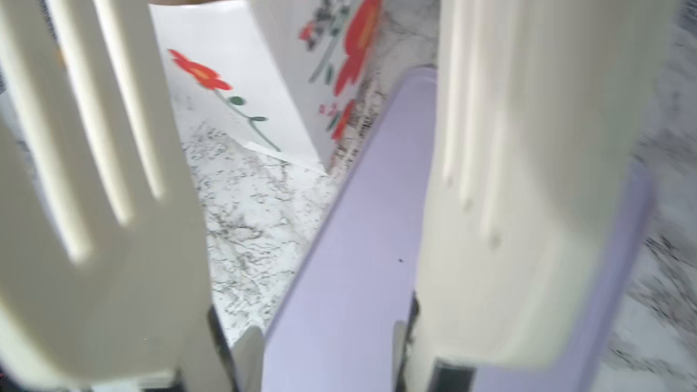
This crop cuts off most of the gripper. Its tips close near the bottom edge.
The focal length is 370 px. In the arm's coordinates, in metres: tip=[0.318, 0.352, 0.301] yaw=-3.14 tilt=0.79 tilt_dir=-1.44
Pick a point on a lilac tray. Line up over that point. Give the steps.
Lilac tray: pixel (328, 340)
Where the gripper would land: (355, 311)
Error right in the picture ≈ -0.028 m
Error up in the picture ≈ -0.025 m
Picture right, in the arm's axes = (cos(yaw), sin(yaw)) = (cos(-3.14), sin(-3.14)) = (-1.000, -0.002)
Picture up, in the arm's axes = (-sin(yaw), cos(yaw)) = (0.002, -1.000)
Move = error right · picture right + error up · picture up = -0.028 · (-1.000, -0.002) + (-0.025) · (0.002, -1.000) = (0.028, 0.025) m
New position = tip + move = (0.318, 0.352) + (0.028, 0.025) = (0.346, 0.377) m
Distance to move = √(0.028² + 0.025²) = 0.038 m
Lined up to begin with (within 0.02 m)? 0.038 ≥ 0.02, so no
